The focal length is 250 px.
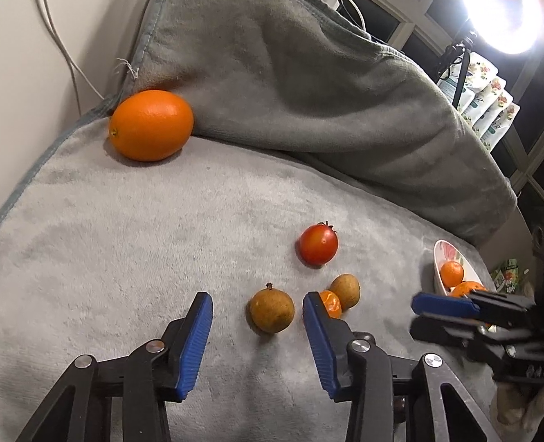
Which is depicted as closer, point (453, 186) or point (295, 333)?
point (295, 333)

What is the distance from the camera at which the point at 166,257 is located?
14.6 centimetres

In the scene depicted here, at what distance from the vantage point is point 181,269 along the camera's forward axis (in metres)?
0.14

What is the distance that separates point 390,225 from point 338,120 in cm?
15.6

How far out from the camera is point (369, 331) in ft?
0.59

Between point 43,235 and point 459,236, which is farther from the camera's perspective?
point 459,236

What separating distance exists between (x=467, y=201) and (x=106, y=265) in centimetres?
58.5

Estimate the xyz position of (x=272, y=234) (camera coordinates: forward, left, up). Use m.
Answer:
(0.204, 0.000, -0.011)

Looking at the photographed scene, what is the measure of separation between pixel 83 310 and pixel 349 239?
237 millimetres

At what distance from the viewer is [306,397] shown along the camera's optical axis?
4.73 inches

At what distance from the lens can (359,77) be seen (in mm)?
237

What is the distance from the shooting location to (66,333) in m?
0.08

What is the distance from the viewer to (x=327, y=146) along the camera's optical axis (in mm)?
290

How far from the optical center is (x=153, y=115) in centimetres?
16.8

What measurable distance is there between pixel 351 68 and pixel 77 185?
0.915ft

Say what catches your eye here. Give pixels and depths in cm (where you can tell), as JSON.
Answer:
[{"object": "tomato", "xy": [318, 244], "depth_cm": 19.3}, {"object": "small mandarin", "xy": [330, 302]}, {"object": "big orange", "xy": [151, 125], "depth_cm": 16.9}, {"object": "brown longan", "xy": [271, 308], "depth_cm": 13.5}]

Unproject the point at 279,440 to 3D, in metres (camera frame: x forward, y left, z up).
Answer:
(0.095, -0.006, -0.116)
